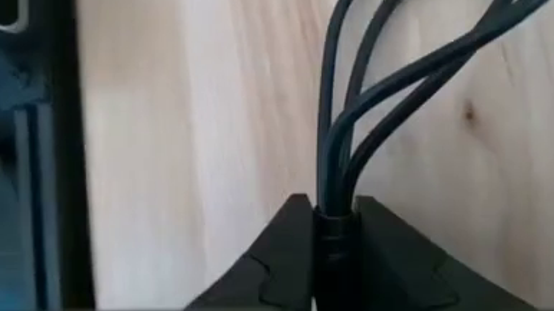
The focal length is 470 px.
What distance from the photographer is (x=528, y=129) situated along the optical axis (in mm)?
96

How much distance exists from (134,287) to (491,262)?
0.334 feet

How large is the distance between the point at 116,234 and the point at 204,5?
76 mm

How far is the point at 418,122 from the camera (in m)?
0.11

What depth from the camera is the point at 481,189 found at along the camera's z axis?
100mm

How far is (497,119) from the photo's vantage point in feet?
0.33

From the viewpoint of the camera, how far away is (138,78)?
5.86 inches

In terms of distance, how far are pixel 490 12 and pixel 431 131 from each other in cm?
2.8

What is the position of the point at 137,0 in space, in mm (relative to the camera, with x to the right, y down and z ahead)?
(-45, -50, 151)

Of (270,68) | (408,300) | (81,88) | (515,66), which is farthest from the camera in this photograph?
(81,88)

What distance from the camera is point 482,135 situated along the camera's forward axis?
0.10 meters

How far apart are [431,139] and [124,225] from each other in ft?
0.32

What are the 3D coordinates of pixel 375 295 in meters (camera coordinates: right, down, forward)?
(0.018, 0.025, 0.084)

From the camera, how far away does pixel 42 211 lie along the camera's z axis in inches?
6.39

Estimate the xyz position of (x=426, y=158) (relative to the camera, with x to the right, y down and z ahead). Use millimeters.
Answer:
(34, 1, 106)

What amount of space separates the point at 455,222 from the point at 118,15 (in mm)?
122

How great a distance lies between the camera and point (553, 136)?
94 millimetres

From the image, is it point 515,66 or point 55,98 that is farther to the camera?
point 55,98

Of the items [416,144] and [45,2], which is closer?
[416,144]

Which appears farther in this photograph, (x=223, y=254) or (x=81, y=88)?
(x=81, y=88)

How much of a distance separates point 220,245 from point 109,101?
62 millimetres

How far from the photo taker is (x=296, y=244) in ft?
0.26

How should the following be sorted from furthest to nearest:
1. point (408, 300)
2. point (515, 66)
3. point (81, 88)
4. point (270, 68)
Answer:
1. point (81, 88)
2. point (270, 68)
3. point (515, 66)
4. point (408, 300)
